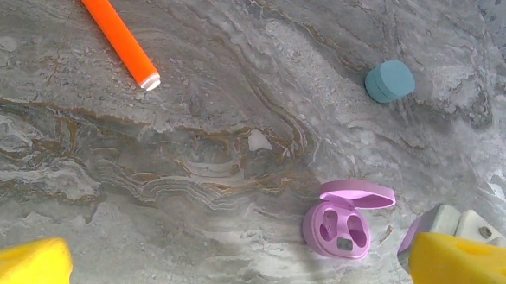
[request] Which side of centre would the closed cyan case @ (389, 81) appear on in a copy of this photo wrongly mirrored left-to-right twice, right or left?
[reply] right
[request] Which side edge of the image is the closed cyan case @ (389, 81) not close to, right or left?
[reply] left
